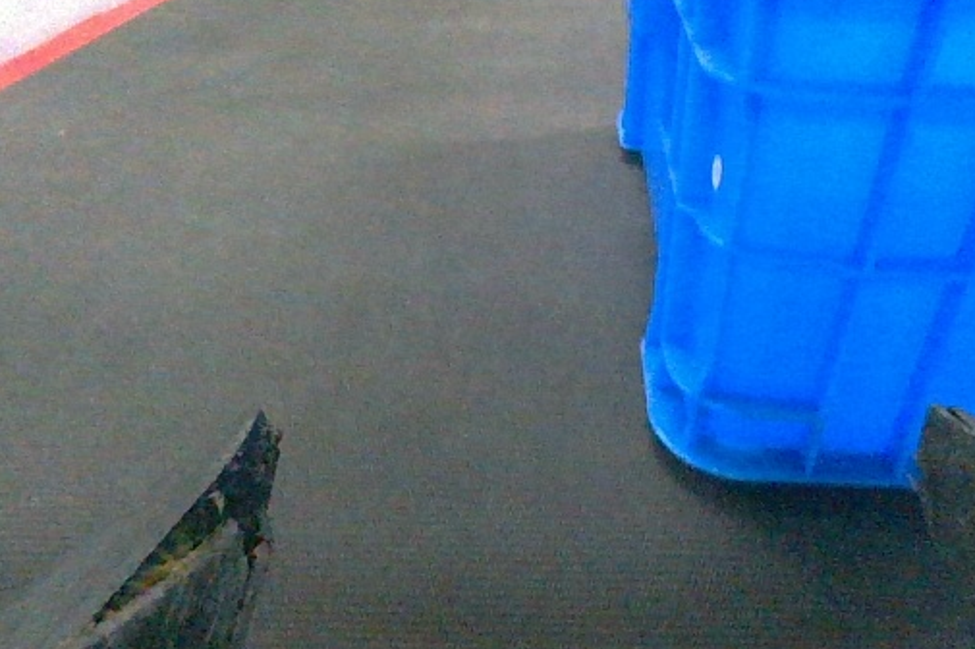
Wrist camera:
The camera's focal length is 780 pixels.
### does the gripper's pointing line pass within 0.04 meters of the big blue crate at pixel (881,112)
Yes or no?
No.

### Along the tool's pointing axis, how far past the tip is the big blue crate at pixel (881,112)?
Around 0.107 meters.

